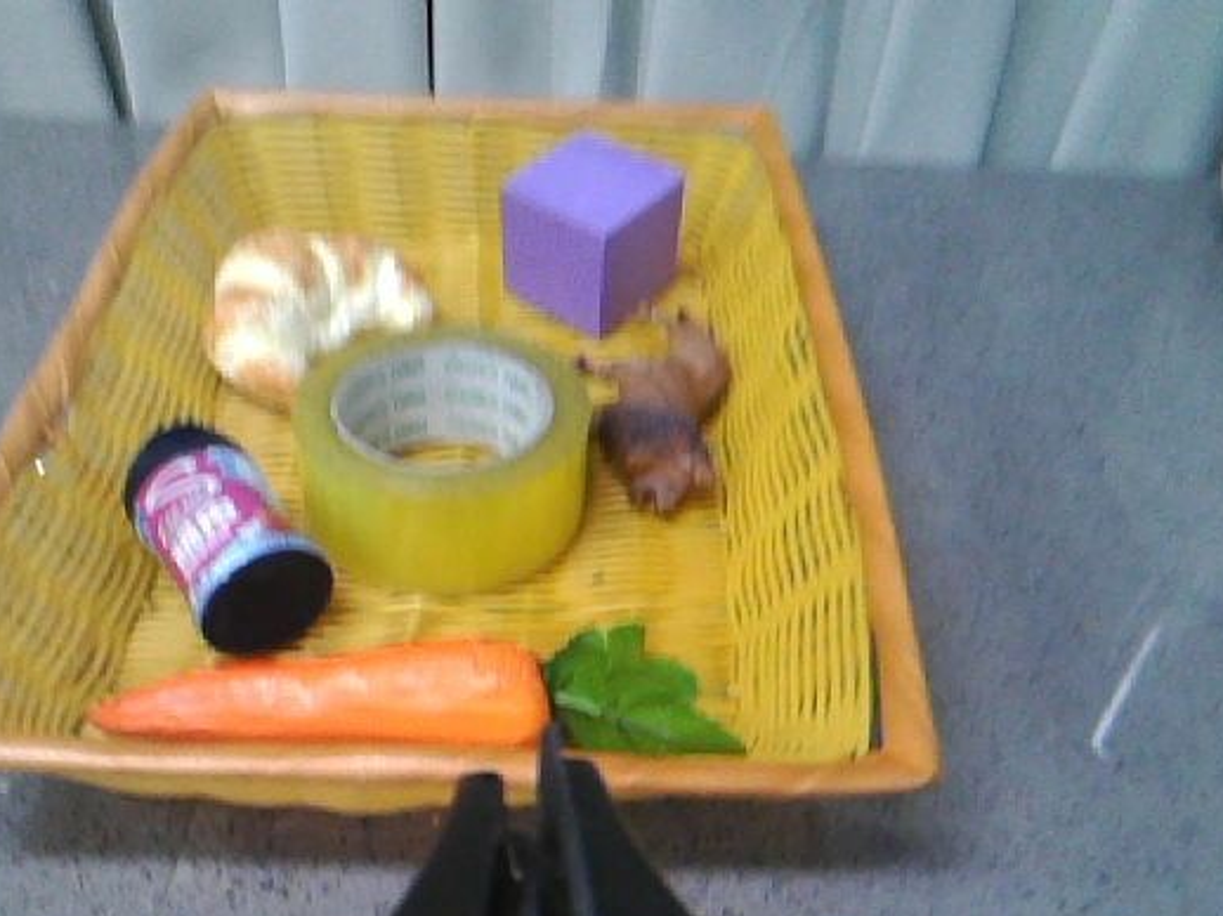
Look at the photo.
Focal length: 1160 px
Operator: If the wrist camera were aimed at the purple cube at (593, 206), which way should it pan to aim at the tape, left or right?
Robot: Left.
Operator: If a gradient fades the image to black at its bottom edge, which of the purple cube at (593, 206) or the tape would be dimmed more?
Robot: The tape.
Operator: From the camera, which is not to the left of the other, the tape or the purple cube at (593, 206)?
Robot: The purple cube.
